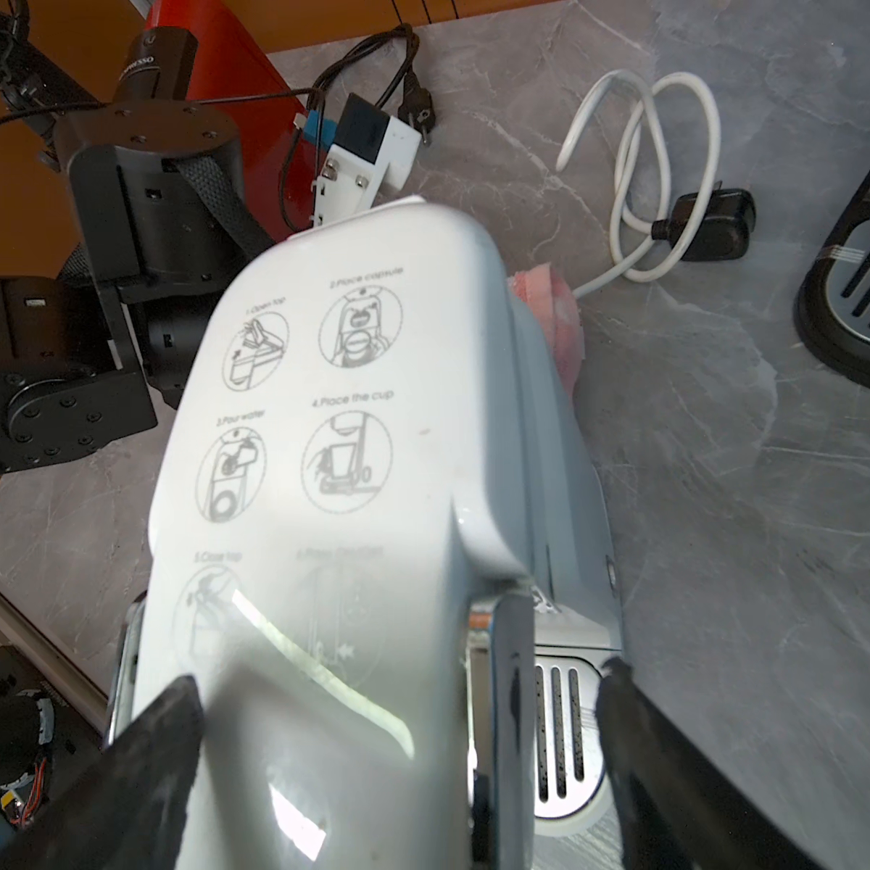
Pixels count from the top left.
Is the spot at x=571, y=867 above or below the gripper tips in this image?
Below.
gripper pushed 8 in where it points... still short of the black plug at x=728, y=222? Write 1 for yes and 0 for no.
1
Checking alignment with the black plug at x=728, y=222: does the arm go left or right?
Right.
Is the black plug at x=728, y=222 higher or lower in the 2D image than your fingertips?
Higher.
